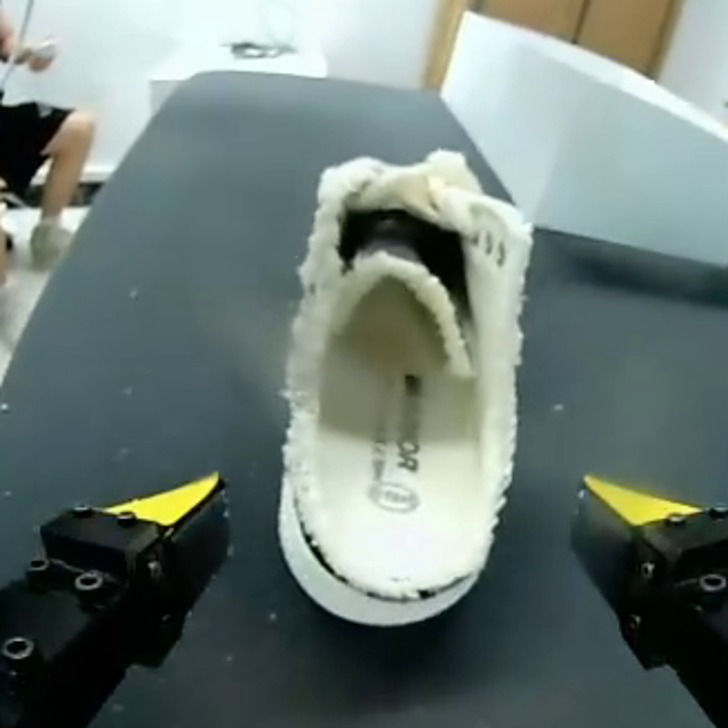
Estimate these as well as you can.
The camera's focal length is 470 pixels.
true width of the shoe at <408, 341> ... 7cm
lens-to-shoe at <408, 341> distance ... 20cm
